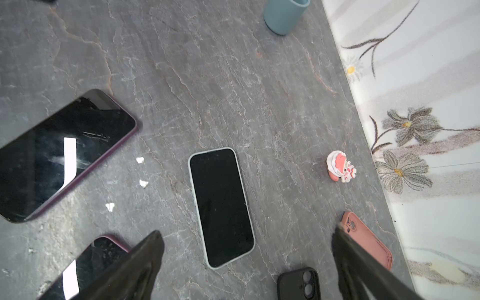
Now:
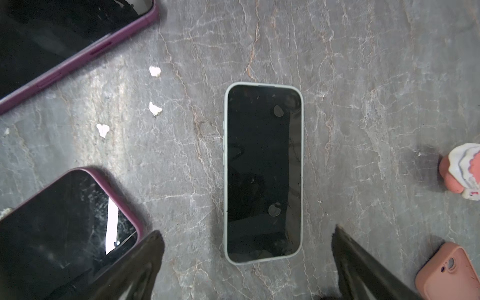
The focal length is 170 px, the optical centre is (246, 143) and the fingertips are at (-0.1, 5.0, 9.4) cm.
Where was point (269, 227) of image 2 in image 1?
[232, 237]
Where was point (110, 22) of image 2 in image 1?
[108, 139]
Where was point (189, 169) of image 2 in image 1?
[172, 215]
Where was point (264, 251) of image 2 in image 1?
[232, 254]
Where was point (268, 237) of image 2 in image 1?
[233, 244]
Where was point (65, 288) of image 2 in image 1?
out of view
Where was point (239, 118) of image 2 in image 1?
[199, 174]
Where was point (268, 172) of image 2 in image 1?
[225, 202]
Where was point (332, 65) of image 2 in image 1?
[249, 127]
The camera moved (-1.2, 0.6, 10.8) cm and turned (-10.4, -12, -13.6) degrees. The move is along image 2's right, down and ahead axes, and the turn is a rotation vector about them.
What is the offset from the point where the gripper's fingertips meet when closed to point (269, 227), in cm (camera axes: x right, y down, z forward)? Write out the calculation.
In image 1: (232, 237)
Lens distortion: small, but non-square pixels can throw off triangulation
Depth ≈ 15.7 cm
Right of the camera ≈ 2.1 cm
Down from the camera ≈ 7.2 cm
Offset = (right, down, depth) - fingertips = (2.1, 7.2, 15.7) - (-0.1, 5.0, 9.4) = (2.2, 2.2, 6.3) cm
If I closed now, would that point be between the fingertips? no
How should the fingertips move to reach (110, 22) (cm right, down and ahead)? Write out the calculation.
In image 1: (108, 139)
Lens distortion: small, but non-square pixels can throw off triangulation
Depth ≈ 12.7 cm
Right of the camera ≈ -10.2 cm
Down from the camera ≈ -8.5 cm
Offset = (right, down, depth) - fingertips = (-10.2, -8.5, 12.7) - (-0.1, 5.0, 9.4) = (-10.1, -13.5, 3.3) cm
If I closed now, would that point be between the fingertips? no
